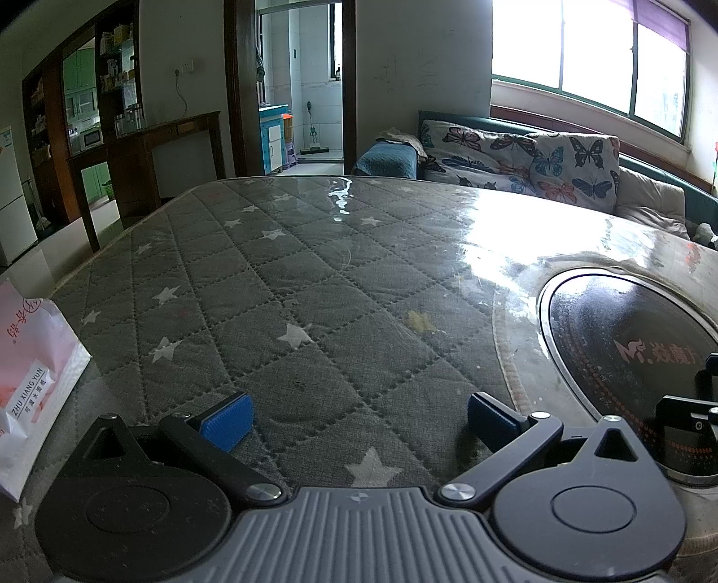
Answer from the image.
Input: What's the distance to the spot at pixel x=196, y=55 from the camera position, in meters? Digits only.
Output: 1.56
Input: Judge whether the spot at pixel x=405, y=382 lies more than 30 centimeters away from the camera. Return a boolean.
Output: false
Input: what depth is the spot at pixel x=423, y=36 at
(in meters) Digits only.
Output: 1.36
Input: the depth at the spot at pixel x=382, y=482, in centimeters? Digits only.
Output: 13
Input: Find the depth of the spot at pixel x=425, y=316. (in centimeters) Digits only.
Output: 22
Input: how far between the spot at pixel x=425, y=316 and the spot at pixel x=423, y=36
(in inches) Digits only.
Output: 78
